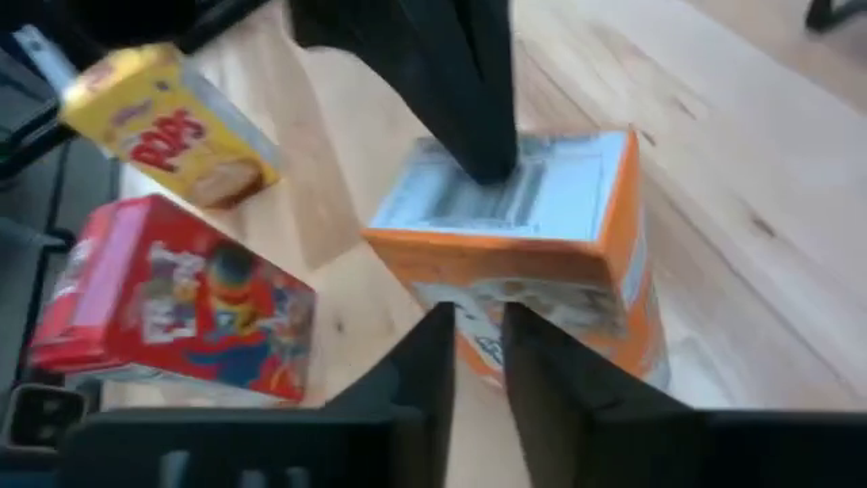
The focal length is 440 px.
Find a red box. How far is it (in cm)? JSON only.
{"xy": [172, 307], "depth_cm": 19.2}
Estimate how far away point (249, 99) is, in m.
0.443
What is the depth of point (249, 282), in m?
0.239
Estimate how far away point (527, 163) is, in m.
0.117
